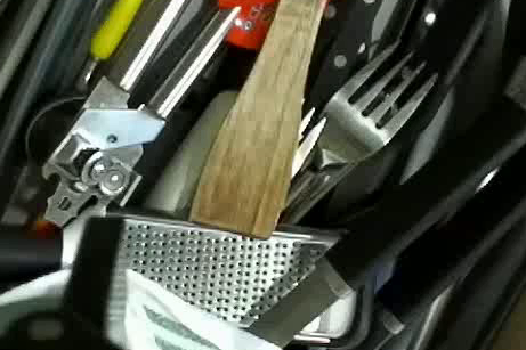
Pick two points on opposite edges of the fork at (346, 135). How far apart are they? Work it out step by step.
Physical span ≈ 3.9 cm
Endpoints: (323, 110), (367, 157)
Span in the image = √((367 - 323)² + (157 - 110)²) = 64 px
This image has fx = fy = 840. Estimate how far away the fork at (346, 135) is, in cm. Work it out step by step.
Depth = focal length × physical span / span in the image = 840 × 3.9 / 64 = 51.2 cm
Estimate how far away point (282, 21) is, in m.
0.453
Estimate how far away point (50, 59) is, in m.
0.435
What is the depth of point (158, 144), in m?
0.482
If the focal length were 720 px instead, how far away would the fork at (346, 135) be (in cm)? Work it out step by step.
Depth = focal length × physical span / span in the image = 720 × 3.9 / 64 = 43.9 cm
